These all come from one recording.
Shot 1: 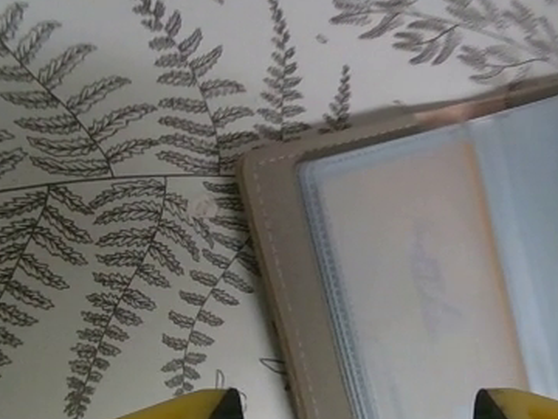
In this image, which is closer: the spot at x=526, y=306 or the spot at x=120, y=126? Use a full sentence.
For the spot at x=526, y=306 versus the spot at x=120, y=126, closer to the camera is the spot at x=120, y=126.
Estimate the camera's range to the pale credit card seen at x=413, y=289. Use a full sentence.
In this image, the depth of the pale credit card seen at x=413, y=289 is roughly 159 millimeters.
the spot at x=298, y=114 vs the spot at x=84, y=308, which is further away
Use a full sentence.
Between the spot at x=298, y=114 and the spot at x=84, y=308, the greater distance from the camera belongs to the spot at x=298, y=114.
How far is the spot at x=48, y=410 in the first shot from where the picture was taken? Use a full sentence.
Looking through the camera, the spot at x=48, y=410 in the first shot is about 127 millimeters away.
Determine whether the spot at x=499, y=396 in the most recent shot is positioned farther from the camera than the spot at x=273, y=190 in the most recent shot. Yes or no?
No
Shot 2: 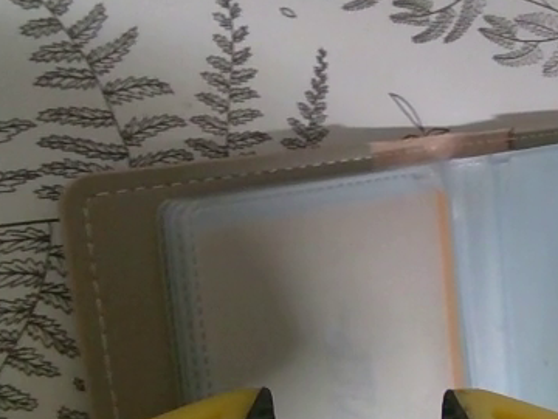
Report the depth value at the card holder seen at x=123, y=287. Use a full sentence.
The z-distance from the camera to the card holder seen at x=123, y=287 is 104 millimeters.
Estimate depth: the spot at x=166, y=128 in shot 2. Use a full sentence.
The spot at x=166, y=128 in shot 2 lies at roughly 109 millimeters from the camera.
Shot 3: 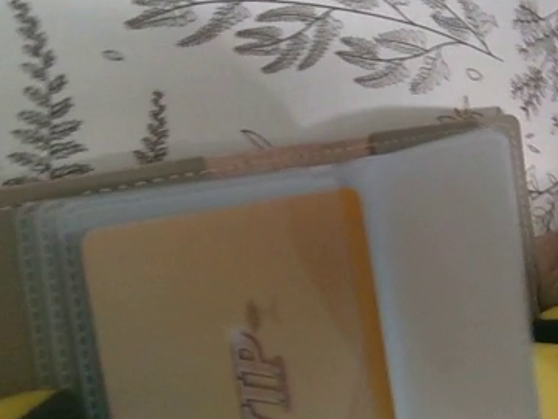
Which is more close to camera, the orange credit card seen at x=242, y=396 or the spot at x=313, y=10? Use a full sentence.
In the depth comparison of the orange credit card seen at x=242, y=396 and the spot at x=313, y=10, the closer one is the orange credit card seen at x=242, y=396.
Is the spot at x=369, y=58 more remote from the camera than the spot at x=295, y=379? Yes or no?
Yes
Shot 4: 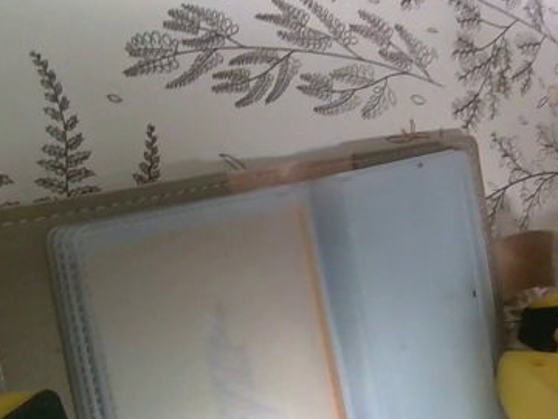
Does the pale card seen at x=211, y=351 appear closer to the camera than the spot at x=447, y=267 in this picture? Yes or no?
Yes
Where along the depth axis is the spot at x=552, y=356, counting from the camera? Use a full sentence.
The spot at x=552, y=356 lies at roughly 181 millimeters from the camera.
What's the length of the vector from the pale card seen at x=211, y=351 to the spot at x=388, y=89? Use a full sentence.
The vector from the pale card seen at x=211, y=351 to the spot at x=388, y=89 has a length of 100 millimeters.
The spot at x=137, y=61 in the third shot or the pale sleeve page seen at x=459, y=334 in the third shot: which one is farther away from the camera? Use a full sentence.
Between the pale sleeve page seen at x=459, y=334 in the third shot and the spot at x=137, y=61 in the third shot, the one that lies farther from the camera is the pale sleeve page seen at x=459, y=334 in the third shot.
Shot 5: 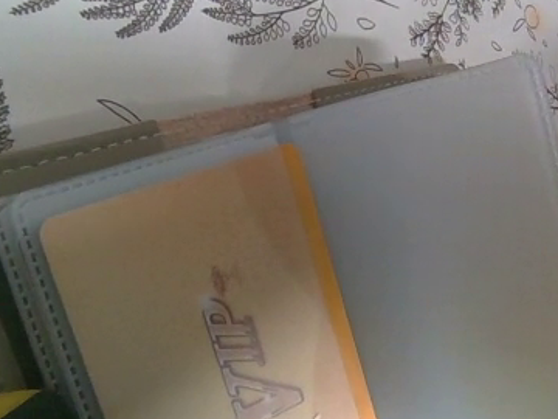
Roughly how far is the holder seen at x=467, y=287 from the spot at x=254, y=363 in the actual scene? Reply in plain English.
Straight-line distance, the holder seen at x=467, y=287 to the spot at x=254, y=363: 43 millimeters.
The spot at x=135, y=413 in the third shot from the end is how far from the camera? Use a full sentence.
The spot at x=135, y=413 in the third shot from the end appears at a camera distance of 101 millimeters.
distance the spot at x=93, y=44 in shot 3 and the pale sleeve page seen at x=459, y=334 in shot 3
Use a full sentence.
As the crow flies, the spot at x=93, y=44 in shot 3 to the pale sleeve page seen at x=459, y=334 in shot 3 is 100 millimeters.
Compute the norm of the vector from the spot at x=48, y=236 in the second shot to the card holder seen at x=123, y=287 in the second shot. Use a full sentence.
Taking depth into account, the spot at x=48, y=236 in the second shot and the card holder seen at x=123, y=287 in the second shot are 14 millimeters apart.
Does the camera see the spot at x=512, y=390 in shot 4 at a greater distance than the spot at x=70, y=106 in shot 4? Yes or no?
Yes
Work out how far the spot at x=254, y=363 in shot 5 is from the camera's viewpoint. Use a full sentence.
The camera depth at the spot at x=254, y=363 in shot 5 is 116 millimeters.
